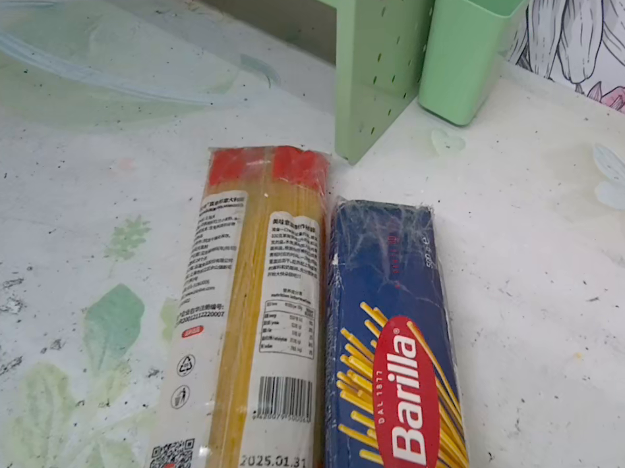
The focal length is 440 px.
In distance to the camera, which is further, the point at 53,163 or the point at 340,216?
the point at 53,163

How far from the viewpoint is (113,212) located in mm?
341

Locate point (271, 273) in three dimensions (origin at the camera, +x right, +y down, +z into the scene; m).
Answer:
(-0.021, 0.022, 0.266)

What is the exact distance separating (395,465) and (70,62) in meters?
0.417

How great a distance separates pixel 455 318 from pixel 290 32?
34.5cm

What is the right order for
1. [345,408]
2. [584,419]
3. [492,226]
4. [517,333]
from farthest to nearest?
[492,226] > [517,333] > [584,419] > [345,408]

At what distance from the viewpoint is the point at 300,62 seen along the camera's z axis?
0.460m

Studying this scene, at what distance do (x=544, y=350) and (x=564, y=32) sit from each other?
361 mm

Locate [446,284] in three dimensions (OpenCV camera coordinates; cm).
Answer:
(9.5, 3.4, 30.0)

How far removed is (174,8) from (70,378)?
373 millimetres

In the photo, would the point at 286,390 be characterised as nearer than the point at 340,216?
Yes

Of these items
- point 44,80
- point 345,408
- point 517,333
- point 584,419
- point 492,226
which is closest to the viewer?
point 345,408

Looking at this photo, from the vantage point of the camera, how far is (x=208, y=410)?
22.1 centimetres

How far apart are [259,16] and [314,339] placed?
379mm

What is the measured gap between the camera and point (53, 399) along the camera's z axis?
262 millimetres

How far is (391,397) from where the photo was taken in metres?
0.209

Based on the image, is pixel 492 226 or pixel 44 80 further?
pixel 44 80

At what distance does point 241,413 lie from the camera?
0.217 meters

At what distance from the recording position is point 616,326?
0.274 meters

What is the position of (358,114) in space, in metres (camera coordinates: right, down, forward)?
(0.038, -0.083, 0.339)

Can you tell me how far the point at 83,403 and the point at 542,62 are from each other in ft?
1.719

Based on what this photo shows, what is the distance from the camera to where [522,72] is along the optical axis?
0.471 m

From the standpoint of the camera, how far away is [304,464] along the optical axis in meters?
0.208
